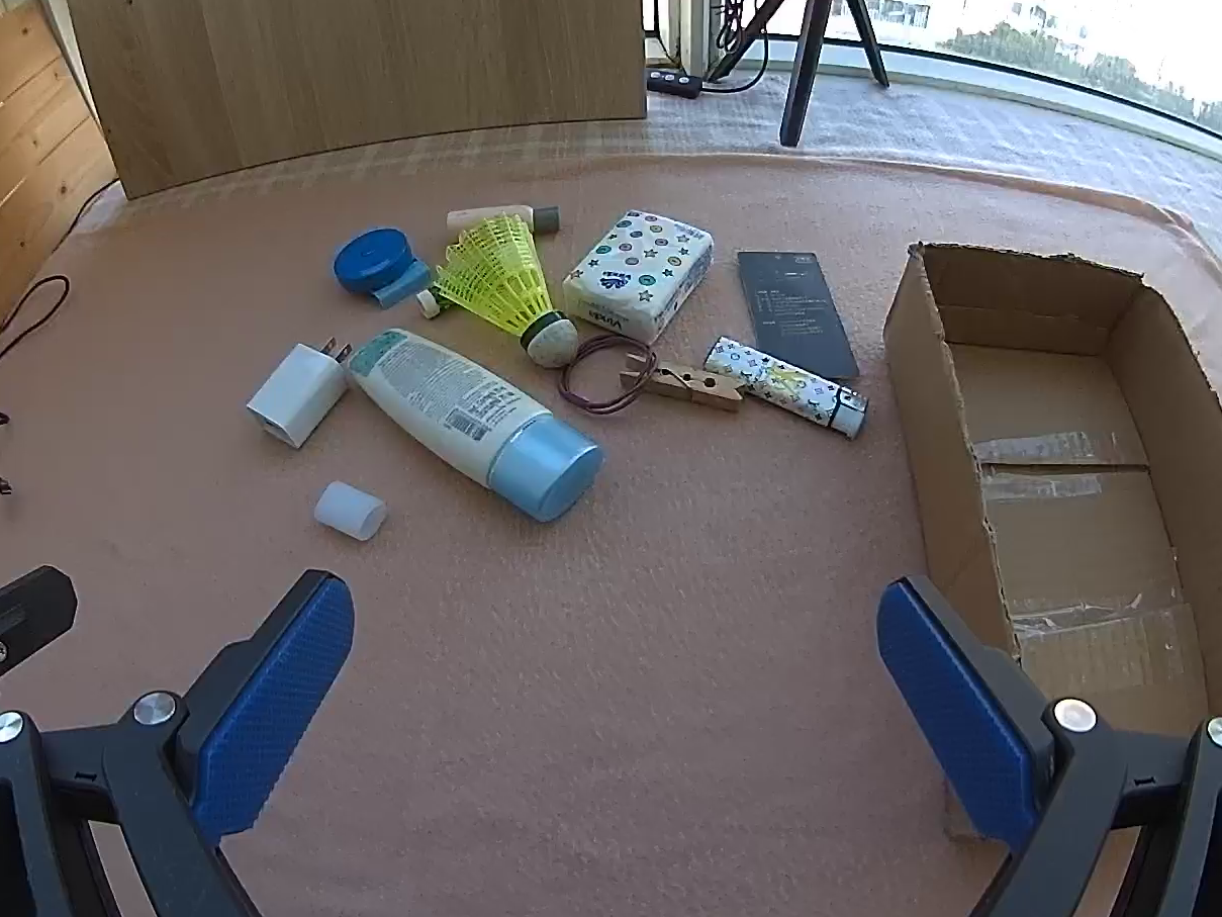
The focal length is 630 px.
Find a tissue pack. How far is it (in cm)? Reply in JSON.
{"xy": [639, 274], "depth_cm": 31.4}
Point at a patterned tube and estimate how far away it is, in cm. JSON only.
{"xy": [786, 386], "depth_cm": 28.8}
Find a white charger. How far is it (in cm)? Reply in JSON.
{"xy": [297, 392], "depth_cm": 28.7}
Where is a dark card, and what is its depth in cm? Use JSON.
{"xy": [797, 312], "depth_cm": 32.9}
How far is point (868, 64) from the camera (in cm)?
52.5
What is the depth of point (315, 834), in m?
0.180
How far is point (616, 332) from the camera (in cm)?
32.3
